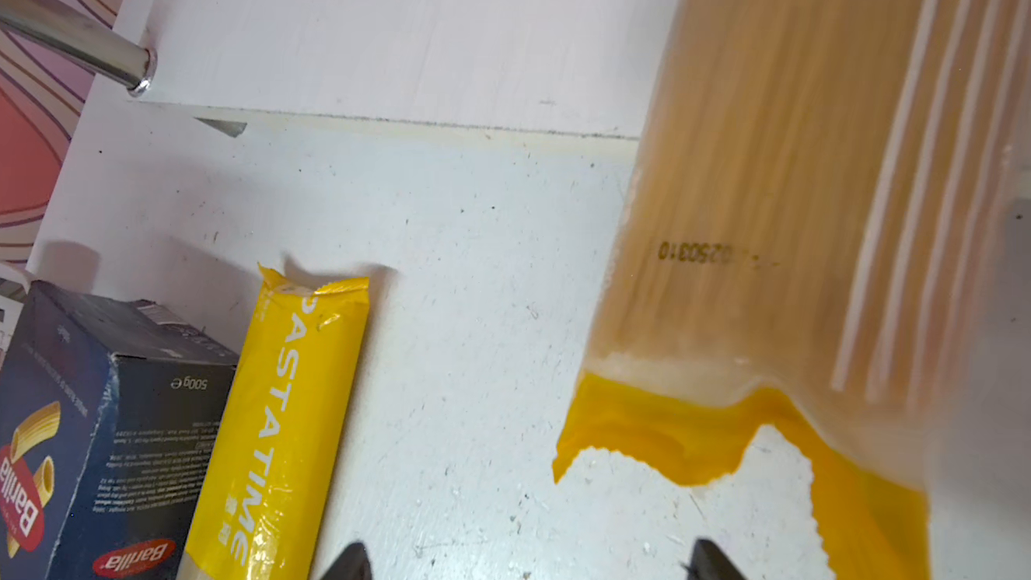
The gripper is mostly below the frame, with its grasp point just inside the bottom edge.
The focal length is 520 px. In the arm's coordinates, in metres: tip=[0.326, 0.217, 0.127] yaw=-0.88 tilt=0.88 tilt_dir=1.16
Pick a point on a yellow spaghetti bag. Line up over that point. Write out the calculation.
Yellow spaghetti bag: pixel (256, 521)
Where the gripper would land: (666, 503)
Gap right in the picture ≈ -0.189 m
Gap up in the picture ≈ -0.012 m
Picture right, in the arm's axes = (cos(yaw), sin(yaw)) = (cos(-0.88), sin(-0.88)) = (0.637, -0.771)
Picture up, in the arm's axes = (-sin(yaw), cos(yaw)) = (0.771, 0.637)
Move = gap right × picture right + gap up × picture up = -0.189 × (0.637, -0.771) + (-0.012) × (0.771, 0.637) = (-0.130, 0.138) m
Target = tip + move = (0.326, 0.217) + (-0.130, 0.138) = (0.196, 0.355) m
Distance to move = √((-0.130)² + 0.138²) = 0.190 m
Lined up to begin with (within 0.02 m)? 0.190 ≥ 0.02, so no
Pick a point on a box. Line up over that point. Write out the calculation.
Box: pixel (85, 473)
Where the gripper would land: (666, 503)
Gap right in the picture ≈ -0.259 m
Gap up in the picture ≈ 0.008 m
Picture right, in the arm's axes = (cos(yaw), sin(yaw)) = (cos(-0.88), sin(-0.88)) = (0.637, -0.771)
Picture up, in the arm's axes = (-sin(yaw), cos(yaw)) = (0.771, 0.637)
Move = gap right × picture right + gap up × picture up = -0.259 × (0.637, -0.771) + 0.008 × (0.771, 0.637) = (-0.159, 0.205) m
Target = tip + move = (0.326, 0.217) + (-0.159, 0.205) = (0.167, 0.422) m
Distance to move = √((-0.159)² + 0.205²) = 0.259 m
Lined up to begin with (within 0.02 m)? 0.259 ≥ 0.02, so no
